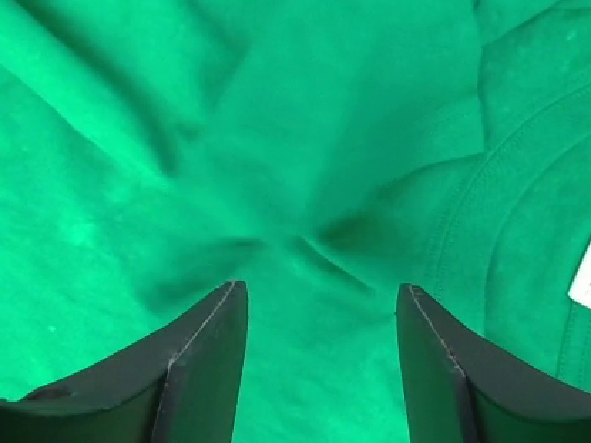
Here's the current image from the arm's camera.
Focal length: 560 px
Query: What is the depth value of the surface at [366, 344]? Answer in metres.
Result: 0.243 m
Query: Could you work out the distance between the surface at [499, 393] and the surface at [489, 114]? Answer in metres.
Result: 0.168 m
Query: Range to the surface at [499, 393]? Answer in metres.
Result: 0.074 m
